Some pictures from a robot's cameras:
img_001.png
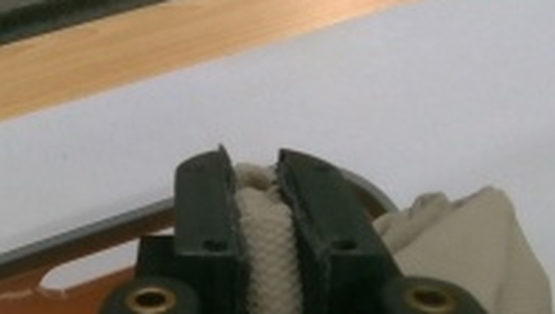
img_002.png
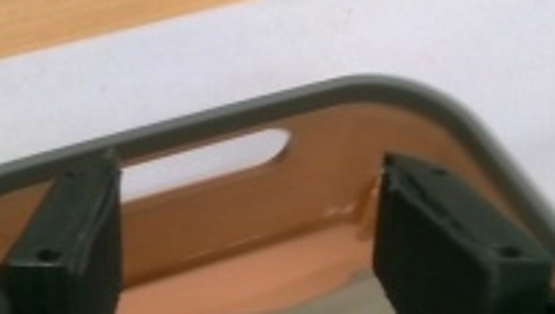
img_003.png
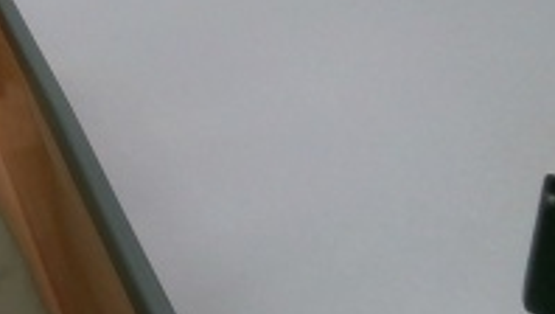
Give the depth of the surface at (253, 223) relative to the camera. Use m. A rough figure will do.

0.24

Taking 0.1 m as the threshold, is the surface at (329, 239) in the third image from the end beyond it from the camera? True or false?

false

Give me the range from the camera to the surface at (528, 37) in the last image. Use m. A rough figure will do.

0.37

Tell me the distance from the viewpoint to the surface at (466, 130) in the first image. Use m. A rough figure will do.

0.40

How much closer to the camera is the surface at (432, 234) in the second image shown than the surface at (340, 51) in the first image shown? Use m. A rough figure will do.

0.34

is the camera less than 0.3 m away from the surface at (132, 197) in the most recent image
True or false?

true

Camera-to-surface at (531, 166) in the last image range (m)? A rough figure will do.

0.30

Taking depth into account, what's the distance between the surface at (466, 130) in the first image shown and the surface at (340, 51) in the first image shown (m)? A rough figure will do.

0.10

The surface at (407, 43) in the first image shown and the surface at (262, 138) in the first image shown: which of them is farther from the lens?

surface at (407, 43) in the first image shown

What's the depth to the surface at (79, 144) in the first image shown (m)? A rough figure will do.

0.36

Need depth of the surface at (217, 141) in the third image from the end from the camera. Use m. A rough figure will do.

0.37

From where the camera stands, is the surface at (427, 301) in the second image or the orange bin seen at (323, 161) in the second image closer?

surface at (427, 301) in the second image

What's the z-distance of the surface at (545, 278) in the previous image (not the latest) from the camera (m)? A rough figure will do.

0.08

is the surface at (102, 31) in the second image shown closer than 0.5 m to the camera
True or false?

true

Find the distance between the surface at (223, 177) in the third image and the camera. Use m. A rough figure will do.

0.26

